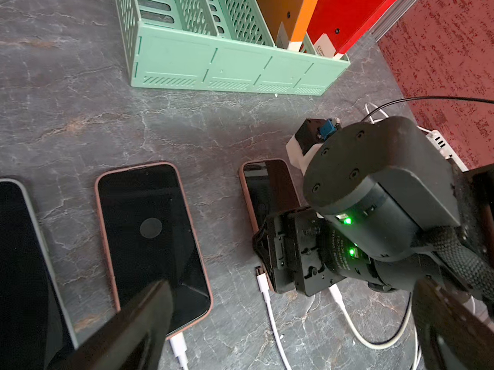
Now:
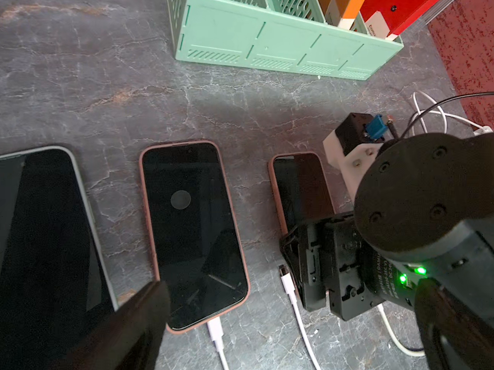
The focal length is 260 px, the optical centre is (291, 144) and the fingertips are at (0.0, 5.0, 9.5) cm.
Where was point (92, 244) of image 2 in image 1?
[47, 274]
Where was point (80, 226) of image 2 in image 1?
[33, 257]
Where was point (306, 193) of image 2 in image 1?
[277, 195]
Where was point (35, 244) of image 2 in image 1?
out of view
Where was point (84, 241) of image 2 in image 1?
[39, 273]
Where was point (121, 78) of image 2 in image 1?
[74, 108]
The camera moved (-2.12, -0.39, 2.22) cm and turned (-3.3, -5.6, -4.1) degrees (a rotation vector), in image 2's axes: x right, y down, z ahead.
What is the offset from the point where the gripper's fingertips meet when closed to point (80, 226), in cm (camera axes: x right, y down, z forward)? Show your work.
Match in image 1: (33, 257)
Lens distortion: small, but non-square pixels can throw off triangulation
Depth ≈ 19.5 cm
Right of the camera ≈ -15.9 cm
Down from the camera ≈ 5.8 cm
Offset = (right, down, depth) − fingertips = (-15.9, 5.8, 19.5) − (0.0, 5.0, 9.5) = (-15.9, 0.8, 10.0) cm
Between the fingers? no
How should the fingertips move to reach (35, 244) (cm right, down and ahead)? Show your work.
Match in image 1: out of view, so can't triangulate
Depth ≈ 18.0 cm
Right of the camera ≈ -17.9 cm
Down from the camera ≈ 6.5 cm
Offset = (right, down, depth) − fingertips = (-17.9, 6.5, 18.0) − (0.0, 5.0, 9.5) = (-17.9, 1.5, 8.5) cm
Between the fingers? no
